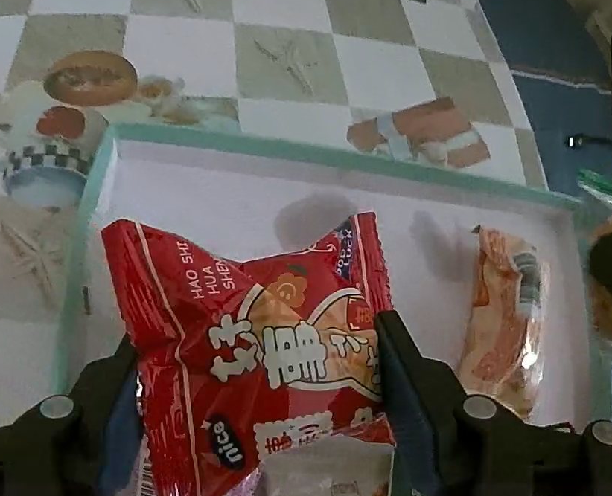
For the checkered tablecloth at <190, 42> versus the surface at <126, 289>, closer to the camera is the surface at <126, 289>.
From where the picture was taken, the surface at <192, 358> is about 94 millimeters away.
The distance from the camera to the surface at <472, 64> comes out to 311 millimeters.
